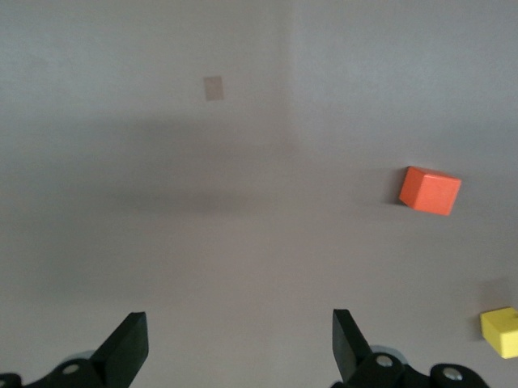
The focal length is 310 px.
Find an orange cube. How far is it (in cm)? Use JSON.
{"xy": [429, 191], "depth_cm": 39.6}
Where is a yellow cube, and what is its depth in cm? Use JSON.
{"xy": [502, 331], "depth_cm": 46.6}
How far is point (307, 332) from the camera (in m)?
0.52
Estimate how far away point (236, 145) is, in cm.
42.9
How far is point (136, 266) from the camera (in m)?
0.49
